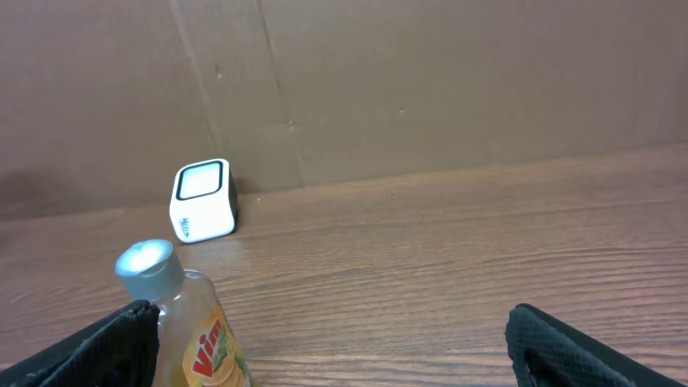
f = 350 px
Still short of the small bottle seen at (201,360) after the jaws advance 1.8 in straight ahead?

Yes

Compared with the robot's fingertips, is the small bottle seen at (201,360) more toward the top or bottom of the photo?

The small bottle seen at (201,360) is closer to the bottom edge than the robot's fingertips.

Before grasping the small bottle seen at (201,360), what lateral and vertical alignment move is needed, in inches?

Lining up the fingers on the small bottle seen at (201,360) means moving them 3.4 in to the left and 4.3 in down.

